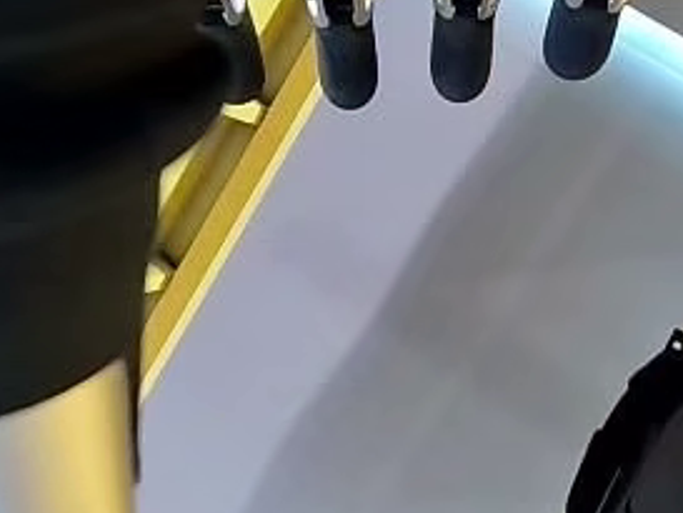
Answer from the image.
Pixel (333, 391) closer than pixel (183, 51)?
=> no
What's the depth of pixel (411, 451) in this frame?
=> 37.6 inches
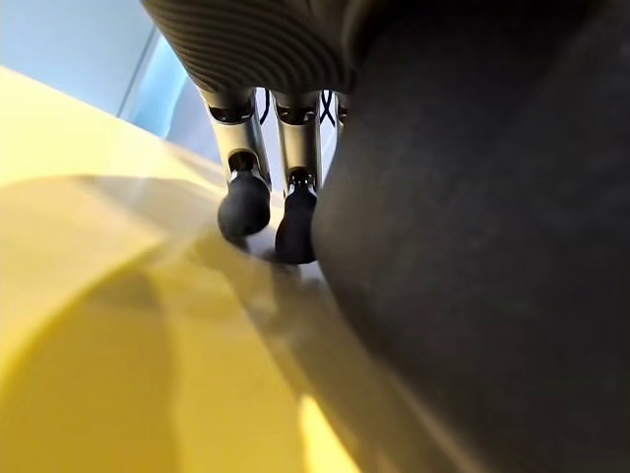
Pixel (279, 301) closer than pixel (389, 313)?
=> no
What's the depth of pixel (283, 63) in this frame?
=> 2.9 inches
